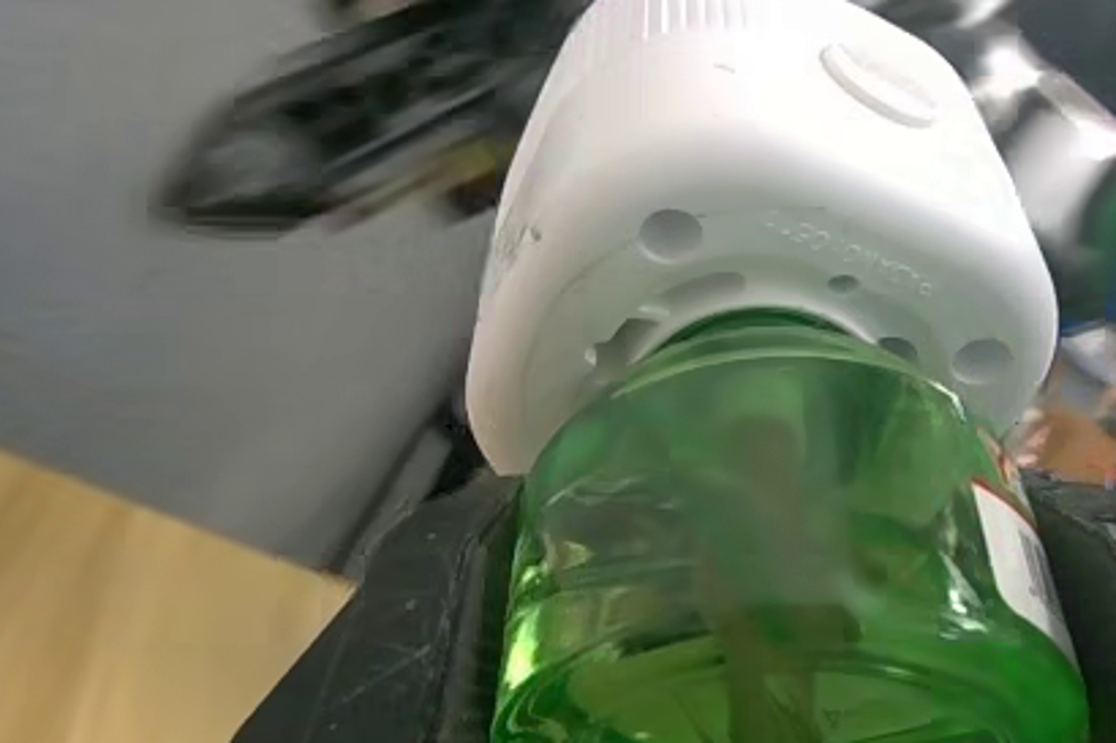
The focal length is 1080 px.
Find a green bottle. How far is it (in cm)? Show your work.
Pixel: (793, 684)
Edges: (510, 608), (1057, 608)
Apparent size = 1057 − 510 = 547 px
Real size ≈ 3.8 cm
Distance = focal length × real size ÷ apparent size = 1080 × 3.8 ÷ 547 = 7.5 cm
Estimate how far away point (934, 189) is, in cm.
9.3
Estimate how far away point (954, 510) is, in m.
0.075
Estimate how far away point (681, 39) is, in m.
0.101
